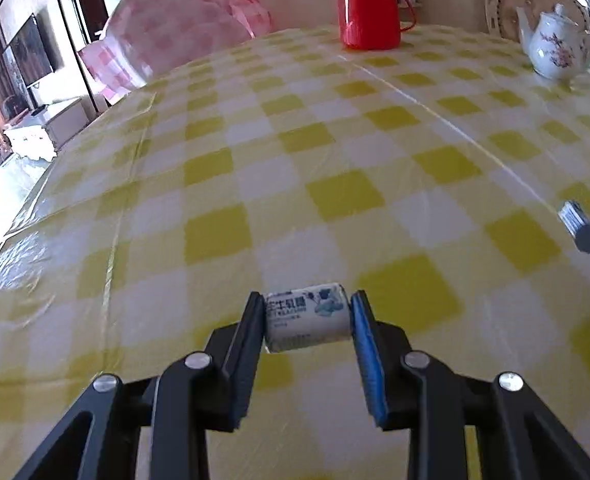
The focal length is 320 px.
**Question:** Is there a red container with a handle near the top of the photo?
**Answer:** Yes, there is.

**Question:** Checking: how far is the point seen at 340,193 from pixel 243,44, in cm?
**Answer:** about 77.5 cm

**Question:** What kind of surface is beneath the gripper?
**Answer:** It is a table covered with a yellow and white checked tablecloth.

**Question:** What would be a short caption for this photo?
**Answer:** Gripper holding a small white object

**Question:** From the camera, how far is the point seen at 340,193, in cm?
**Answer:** about 27.4 cm

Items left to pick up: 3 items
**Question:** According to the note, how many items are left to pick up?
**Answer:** There are 3 items left to pick up.

